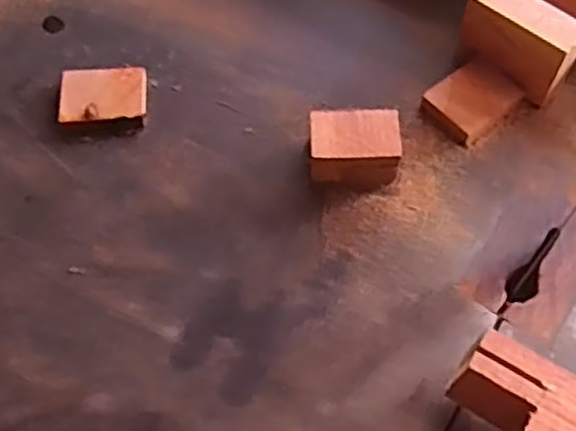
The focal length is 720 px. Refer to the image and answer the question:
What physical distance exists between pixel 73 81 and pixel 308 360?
24.6 centimetres

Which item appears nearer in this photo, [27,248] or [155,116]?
[27,248]

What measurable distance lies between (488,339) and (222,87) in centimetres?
25.2

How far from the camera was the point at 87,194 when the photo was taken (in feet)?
1.48

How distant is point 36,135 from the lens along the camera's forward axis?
1.538ft

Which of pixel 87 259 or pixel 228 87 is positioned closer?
pixel 87 259

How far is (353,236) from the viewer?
0.44 m

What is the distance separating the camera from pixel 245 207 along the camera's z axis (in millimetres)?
447

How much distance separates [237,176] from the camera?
1.503 ft

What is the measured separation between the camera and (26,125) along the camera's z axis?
18.58 inches

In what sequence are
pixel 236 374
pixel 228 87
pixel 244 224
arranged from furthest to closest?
pixel 228 87 > pixel 244 224 > pixel 236 374

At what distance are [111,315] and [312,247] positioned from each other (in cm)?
12.5

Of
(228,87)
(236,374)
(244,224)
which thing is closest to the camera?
(236,374)

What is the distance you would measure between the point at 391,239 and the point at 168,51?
0.21 metres

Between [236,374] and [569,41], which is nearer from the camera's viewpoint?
[236,374]

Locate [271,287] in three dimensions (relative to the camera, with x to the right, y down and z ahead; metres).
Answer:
(-0.010, 0.042, 0.423)

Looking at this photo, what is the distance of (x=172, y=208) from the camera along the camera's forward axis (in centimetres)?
44.6

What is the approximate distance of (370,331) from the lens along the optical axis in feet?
1.35

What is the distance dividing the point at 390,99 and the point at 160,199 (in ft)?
0.56

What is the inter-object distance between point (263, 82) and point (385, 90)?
3.32 inches

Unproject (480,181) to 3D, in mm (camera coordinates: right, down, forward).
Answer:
(123, -22, 460)

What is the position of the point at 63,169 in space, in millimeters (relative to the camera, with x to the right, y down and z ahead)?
(-144, -30, 460)

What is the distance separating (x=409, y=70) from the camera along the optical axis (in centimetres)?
50.4
